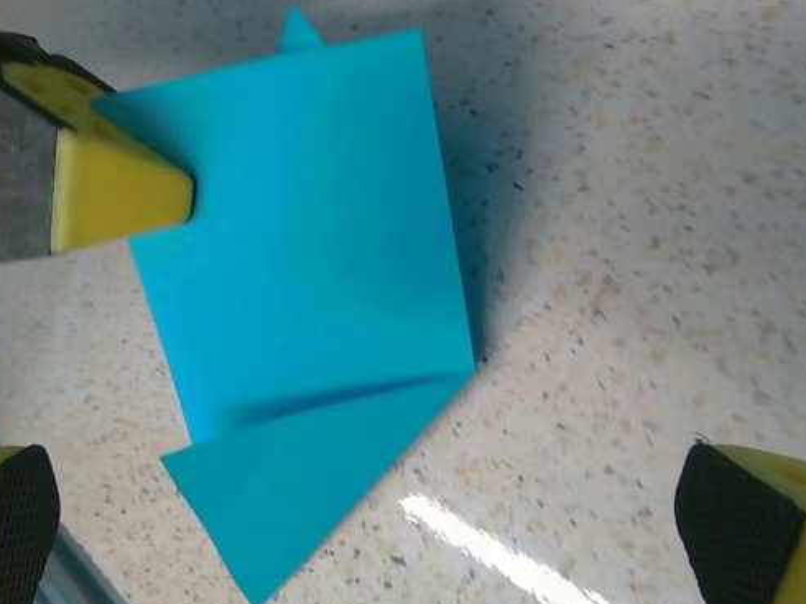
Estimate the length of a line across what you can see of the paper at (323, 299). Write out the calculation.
Real size ≈ 9.5 cm
Opposite edges: (158, 331), (458, 274)
Size in the image = √((458 - 158)² + (331 - 274)²) = 305 px
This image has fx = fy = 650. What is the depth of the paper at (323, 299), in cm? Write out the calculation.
Depth = focal length · real size / size in the image = 650 · 9.5 / 305 = 20.2 cm
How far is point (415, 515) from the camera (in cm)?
20.6
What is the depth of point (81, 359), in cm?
36.9
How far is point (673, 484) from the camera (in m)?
0.159
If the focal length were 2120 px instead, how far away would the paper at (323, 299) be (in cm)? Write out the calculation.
Depth = focal length · real size / size in the image = 2120 · 9.5 / 305 = 66.0 cm
